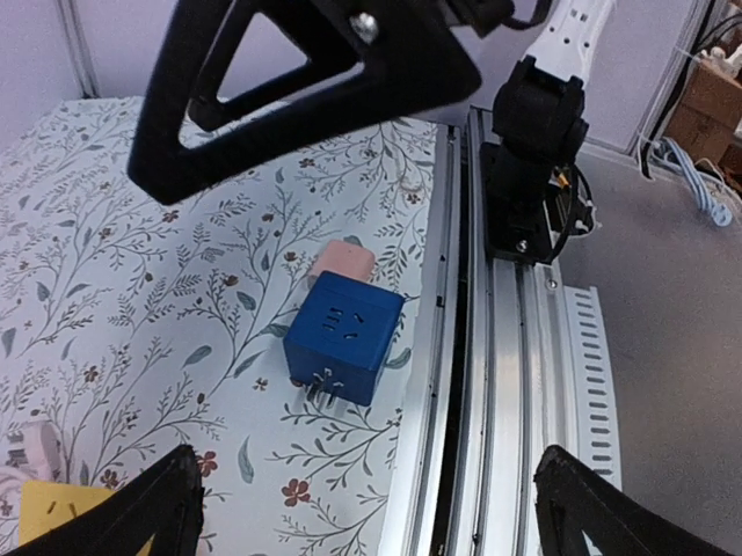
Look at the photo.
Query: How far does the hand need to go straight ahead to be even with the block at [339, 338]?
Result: 12.8 cm.
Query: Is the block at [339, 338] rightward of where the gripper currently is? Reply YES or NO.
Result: NO.
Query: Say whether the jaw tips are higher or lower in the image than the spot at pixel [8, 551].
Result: Higher.
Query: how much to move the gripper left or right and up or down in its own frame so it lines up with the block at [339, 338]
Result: 1.8 cm to the left, 4.5 cm down.
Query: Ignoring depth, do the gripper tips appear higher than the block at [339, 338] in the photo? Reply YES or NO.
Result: NO.
